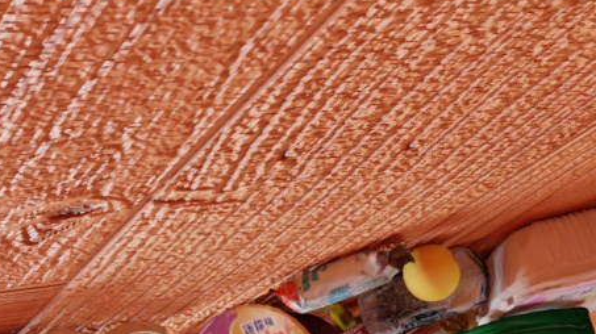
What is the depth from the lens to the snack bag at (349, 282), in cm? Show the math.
Edge pixels: (279, 299), (410, 254)
True size across the line of sight ≈ 9.4 cm
Size in pixels = sqrt((410 - 279)^2 + (299 - 254)^2) = 139 px
Focal length ≈ 1210 px
Depth = focal length * true size / size in pixels = 1210 * 9.4 / 139 = 81.8 cm
